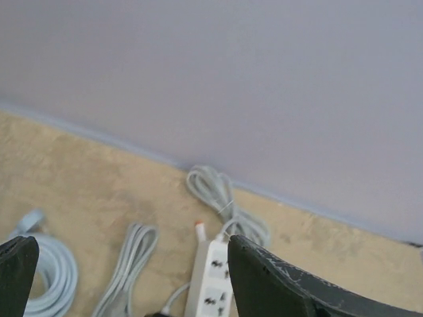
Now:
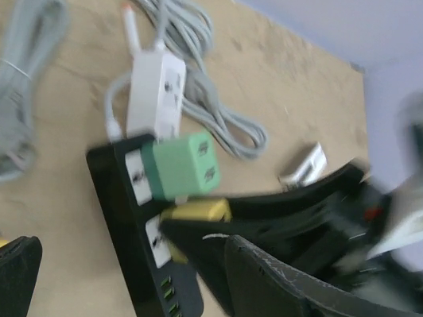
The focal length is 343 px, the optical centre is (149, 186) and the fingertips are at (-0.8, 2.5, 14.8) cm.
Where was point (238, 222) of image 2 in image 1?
out of view
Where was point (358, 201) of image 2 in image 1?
out of view
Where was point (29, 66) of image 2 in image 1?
[132, 270]
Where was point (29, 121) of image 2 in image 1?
[129, 309]
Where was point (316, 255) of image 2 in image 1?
out of view
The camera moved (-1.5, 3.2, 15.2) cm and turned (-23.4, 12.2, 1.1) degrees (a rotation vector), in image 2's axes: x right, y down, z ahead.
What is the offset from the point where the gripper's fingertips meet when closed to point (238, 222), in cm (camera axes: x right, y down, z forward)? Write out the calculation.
Same point in image 1: out of view, so can't triangulate
Estimated depth ≈ 20.5 cm
Right of the camera = (x − centre x) × depth / focal length = (238 − 149) × 20.5 / 343 = 5.3 cm
Down from the camera = (y − centre y) × depth / focal length = (222 − 186) × 20.5 / 343 = 2.2 cm
Offset = (right, down, depth) − fingertips = (5.3, 2.2, 20.5) − (-0.8, 2.5, 14.8) = (6.1, -0.3, 5.7) cm
Between the fingers? no
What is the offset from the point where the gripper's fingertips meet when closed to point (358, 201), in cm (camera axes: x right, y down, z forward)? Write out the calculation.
Same point in image 1: out of view, so can't triangulate
Estimated depth ≈ 17.6 cm
Right of the camera ≈ 10.9 cm
Down from the camera ≈ 0.8 cm
Offset = (right, down, depth) − fingertips = (10.9, 0.8, 17.6) − (-0.8, 2.5, 14.8) = (11.7, -1.7, 2.8) cm
Between the fingers? no
